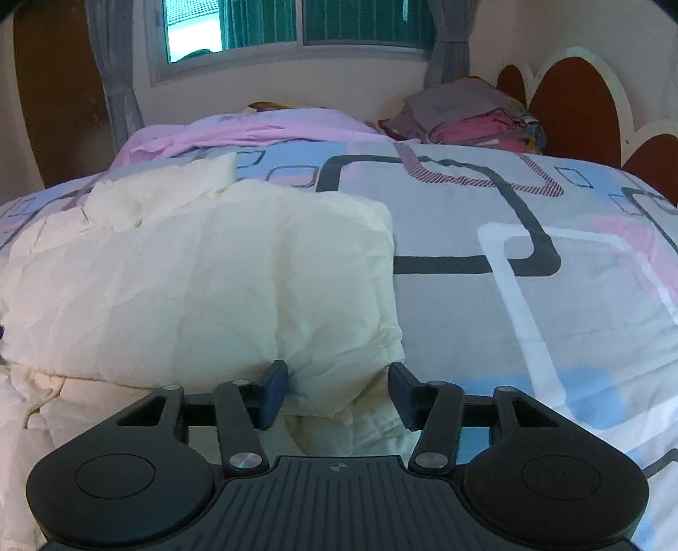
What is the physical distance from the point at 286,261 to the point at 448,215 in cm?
18.6

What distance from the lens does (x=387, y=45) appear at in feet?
4.177

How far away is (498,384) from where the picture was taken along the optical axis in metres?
0.164

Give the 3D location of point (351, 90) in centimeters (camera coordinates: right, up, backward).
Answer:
(6.0, 106.3, -140.9)

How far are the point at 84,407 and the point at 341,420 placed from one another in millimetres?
143

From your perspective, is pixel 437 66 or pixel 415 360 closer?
pixel 415 360

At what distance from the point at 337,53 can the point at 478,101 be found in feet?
2.539

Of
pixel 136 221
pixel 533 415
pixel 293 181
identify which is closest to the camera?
pixel 533 415

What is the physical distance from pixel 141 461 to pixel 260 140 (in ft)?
1.936

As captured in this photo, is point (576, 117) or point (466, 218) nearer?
point (466, 218)

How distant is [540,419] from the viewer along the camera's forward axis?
0.222 feet

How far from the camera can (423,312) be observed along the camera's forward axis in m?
0.206

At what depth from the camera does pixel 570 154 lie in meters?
0.897

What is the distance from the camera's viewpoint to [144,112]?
1317 mm

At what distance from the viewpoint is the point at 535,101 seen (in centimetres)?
102.6

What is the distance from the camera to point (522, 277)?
9.05 inches

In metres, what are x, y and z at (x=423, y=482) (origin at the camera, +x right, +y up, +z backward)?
(0.015, -0.035, -0.049)

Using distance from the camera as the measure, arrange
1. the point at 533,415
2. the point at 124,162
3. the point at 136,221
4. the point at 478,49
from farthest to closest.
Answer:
the point at 478,49 > the point at 124,162 > the point at 136,221 > the point at 533,415

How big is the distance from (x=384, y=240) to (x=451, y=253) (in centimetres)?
7.6

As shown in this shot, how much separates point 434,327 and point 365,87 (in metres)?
1.637

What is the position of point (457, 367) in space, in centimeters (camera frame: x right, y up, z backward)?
(6.9, -4.4, -17.4)

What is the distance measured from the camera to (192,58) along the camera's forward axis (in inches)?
46.81

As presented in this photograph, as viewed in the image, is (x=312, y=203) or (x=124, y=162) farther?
(x=124, y=162)
